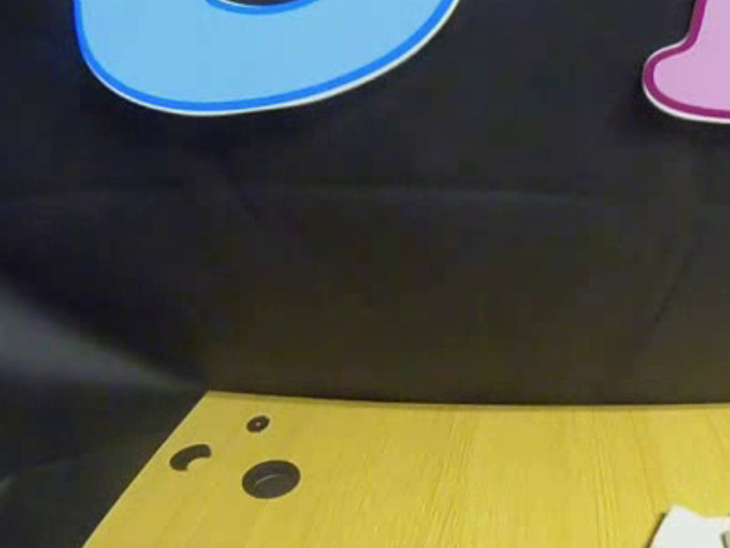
<question>How distant is the point at (x=587, y=328) from the wooden table at (x=430, y=499) (cm)? Number only.</question>
<answer>20.2</answer>
<question>What's the camera's distance to the wooden table at (x=430, y=499) (cm)? Number only.</question>
<answer>43.6</answer>
<question>Measure the point at (x=669, y=319) to the point at (x=503, y=219), straight line. In cm, please. Number only.</question>
<answer>16.6</answer>
<question>At what distance from the camera does the point at (x=115, y=366) appear (cm)? Number only.</question>
<answer>58.4</answer>
<question>Which of the two, the point at (x=652, y=177) or the point at (x=587, y=328), is further from the camera?</question>
<answer>point at (x=587, y=328)</answer>
<question>How much distance separates the camera from the point at (x=283, y=292) (cm)? Number only.</question>
<answer>46.9</answer>
<question>Let me know the depth of the point at (x=528, y=503). In cm, please. Number only.</question>
<answer>41.1</answer>
<question>Say how far the point at (x=528, y=503) is from the point at (x=283, y=292). In cm, please. Number only.</question>
<answer>27.1</answer>
